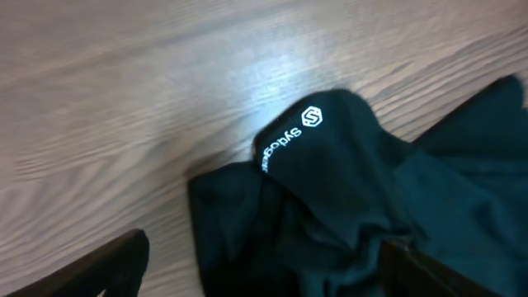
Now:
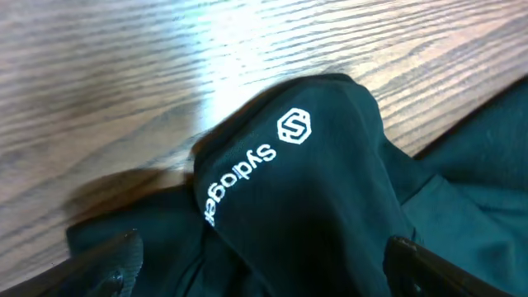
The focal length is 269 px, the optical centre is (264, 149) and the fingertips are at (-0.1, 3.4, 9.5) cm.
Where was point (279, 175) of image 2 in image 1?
[304, 144]
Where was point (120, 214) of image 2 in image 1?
[215, 175]
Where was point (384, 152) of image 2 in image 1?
[380, 138]
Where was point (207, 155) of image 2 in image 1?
[262, 139]
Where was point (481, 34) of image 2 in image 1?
[449, 53]
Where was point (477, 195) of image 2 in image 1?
[458, 164]
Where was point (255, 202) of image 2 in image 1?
[290, 158]
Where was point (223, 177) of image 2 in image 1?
[272, 144]
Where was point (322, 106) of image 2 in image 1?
[328, 105]
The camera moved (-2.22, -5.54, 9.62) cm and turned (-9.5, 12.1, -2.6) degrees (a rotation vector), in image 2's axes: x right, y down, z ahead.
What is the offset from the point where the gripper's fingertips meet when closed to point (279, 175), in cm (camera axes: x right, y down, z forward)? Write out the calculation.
Match in image 1: (304, 144)
Lens distortion: small
Corrected for the turn = (304, 144) rotated by (9.5, -12.1, 2.6) degrees = (248, 99)
Disparity in y = 99 - 175 = -76 px
Pixels from centre = 99 - 149 = -50 px
Depth = (focal length * move down - pixels from centre * move ahead) / disparity = (269 * (-5.54) - (-50) * 9.62) / (-76) = (-1490.26 - (-481)) / (-76) = -1009.26 / (-76) = 13.3 cm
Right of the camera = (x - centre x) * depth / focal length = (279 - 264) * 13.3 / 269 = 0.7 cm
Down from the camera = (y - centre y) * depth / focal length = (175 - 149) * 13.3 / 269 = 1.3 cm
Offset = (right, down, depth) - fingertips = (0.7, 1.3, 13.3) - (-0.1, 3.4, 9.5) = (0.8, -2.1, 3.8) cm
Between the fingers? no
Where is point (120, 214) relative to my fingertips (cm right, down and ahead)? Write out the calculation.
Match in image 1: (215, 175)
Lens distortion: small
Corrected for the turn = (215, 175) rotated by (9.5, -12.1, 2.6) degrees = (153, 127)
Disparity in y = 127 - 214 = -87 px
Pixels from centre = 127 - 149 = -22 px
Depth = (focal length * move down - pixels from centre * move ahead) / disparity = (269 * (-5.54) - (-22) * 9.62) / (-87) = (-1490.26 - (-211.64)) / (-87) = -1278.62 / (-87) = 14.7 cm
Right of the camera = (x - centre x) * depth / focal length = (120 - 264) * 14.7 / 269 = -7.9 cm
Down from the camera = (y - centre y) * depth / focal length = (214 - 149) * 14.7 / 269 = 3.6 cm
Offset = (right, down, depth) - fingertips = (-7.9, 3.6, 14.7) - (-0.1, 3.4, 9.5) = (-7.8, 0.2, 5.2) cm
Between the fingers? no
